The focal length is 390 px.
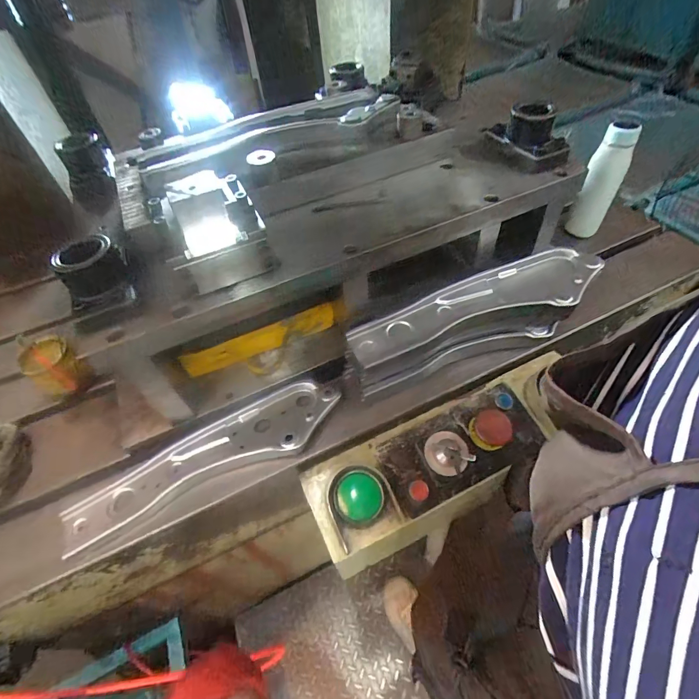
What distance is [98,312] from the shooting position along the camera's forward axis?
474 mm

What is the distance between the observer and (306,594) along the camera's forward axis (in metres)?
1.141

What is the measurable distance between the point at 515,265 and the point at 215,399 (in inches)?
21.50

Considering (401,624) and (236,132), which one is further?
(401,624)

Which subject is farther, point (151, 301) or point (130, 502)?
point (130, 502)

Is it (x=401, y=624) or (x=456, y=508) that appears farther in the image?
(x=401, y=624)

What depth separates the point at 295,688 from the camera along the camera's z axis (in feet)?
3.281

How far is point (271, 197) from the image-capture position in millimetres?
605

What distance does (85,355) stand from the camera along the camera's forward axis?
0.464 meters

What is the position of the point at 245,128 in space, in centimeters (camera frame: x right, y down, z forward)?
(-17.0, -36.1, 63.4)

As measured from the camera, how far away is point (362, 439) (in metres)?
0.625

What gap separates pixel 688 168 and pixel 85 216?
7.815 feet

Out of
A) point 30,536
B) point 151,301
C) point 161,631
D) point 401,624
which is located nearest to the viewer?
point 151,301

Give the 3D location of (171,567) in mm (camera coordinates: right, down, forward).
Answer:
(-297, 364, 649)

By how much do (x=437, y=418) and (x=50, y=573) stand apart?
58.6cm

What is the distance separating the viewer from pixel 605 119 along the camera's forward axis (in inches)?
86.53

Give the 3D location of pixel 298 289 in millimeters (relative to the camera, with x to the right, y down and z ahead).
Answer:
(-70, -83, 532)

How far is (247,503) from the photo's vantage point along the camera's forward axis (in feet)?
1.993

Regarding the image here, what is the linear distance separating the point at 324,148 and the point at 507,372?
49.4 cm

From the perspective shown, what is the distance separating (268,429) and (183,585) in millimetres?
406

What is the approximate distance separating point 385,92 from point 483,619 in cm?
81.2

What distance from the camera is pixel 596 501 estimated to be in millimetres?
211

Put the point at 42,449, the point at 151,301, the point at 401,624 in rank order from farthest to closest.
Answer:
the point at 401,624, the point at 42,449, the point at 151,301
